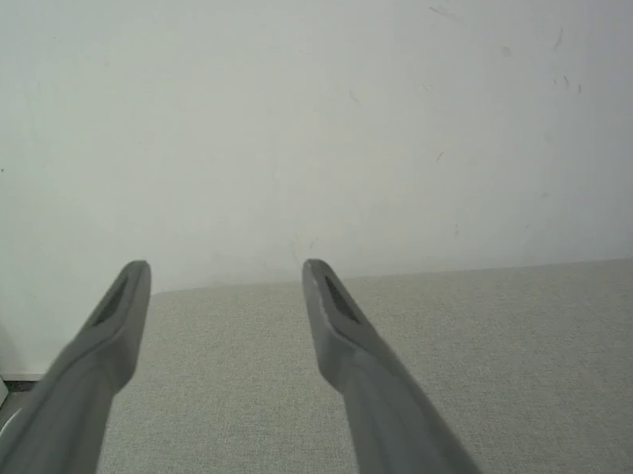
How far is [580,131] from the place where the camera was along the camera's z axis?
57.9 cm

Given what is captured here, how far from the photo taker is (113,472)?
1.008 ft

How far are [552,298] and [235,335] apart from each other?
332mm

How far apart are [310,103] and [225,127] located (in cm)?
13.3

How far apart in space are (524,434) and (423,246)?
0.371 m

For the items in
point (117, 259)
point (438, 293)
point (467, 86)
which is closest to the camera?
point (438, 293)

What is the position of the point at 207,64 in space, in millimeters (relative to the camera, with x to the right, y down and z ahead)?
(-157, -253, 531)

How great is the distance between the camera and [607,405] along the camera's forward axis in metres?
0.318

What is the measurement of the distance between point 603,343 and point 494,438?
146 millimetres

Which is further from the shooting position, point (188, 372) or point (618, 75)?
point (618, 75)

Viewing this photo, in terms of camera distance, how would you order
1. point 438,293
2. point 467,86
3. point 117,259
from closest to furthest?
point 438,293 < point 467,86 < point 117,259

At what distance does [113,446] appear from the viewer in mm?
329

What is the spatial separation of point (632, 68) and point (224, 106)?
0.544 meters

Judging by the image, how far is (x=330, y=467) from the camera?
29.6 centimetres

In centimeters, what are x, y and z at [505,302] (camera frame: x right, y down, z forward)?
(19.1, 6.7, 44.1)

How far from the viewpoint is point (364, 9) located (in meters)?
0.511

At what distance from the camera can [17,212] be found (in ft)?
2.005

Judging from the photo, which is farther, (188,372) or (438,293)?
(438,293)

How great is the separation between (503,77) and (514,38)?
49 millimetres

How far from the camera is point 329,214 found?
63.3cm

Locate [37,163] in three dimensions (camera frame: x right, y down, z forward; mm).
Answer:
(-474, -125, 576)

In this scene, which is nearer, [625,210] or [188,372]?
[188,372]

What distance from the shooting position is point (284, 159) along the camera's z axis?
0.594m
